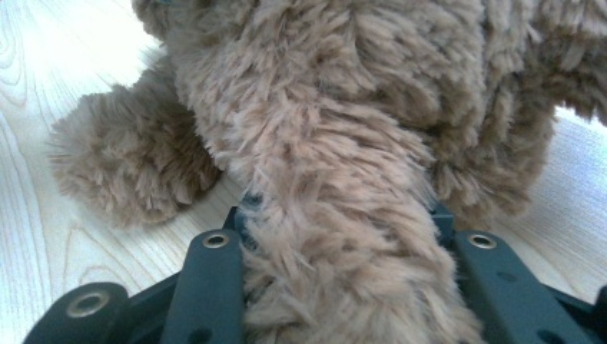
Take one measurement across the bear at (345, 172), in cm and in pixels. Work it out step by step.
Actual size ~ 17.2 cm
Edges: (57, 172), (538, 172)
Apparent size = 538 - 57 = 481 px
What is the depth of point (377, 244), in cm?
6.2
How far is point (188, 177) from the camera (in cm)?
13.7
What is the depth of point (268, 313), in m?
0.058
